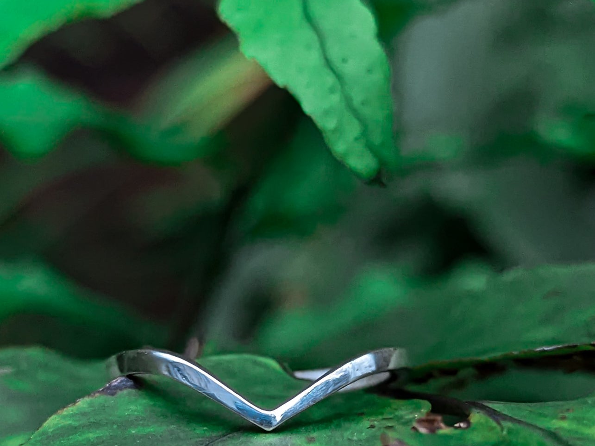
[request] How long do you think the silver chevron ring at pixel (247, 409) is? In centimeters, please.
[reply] Approximately 2 centimeters.
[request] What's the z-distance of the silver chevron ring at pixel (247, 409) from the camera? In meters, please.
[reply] Approximately 0.07 meters.
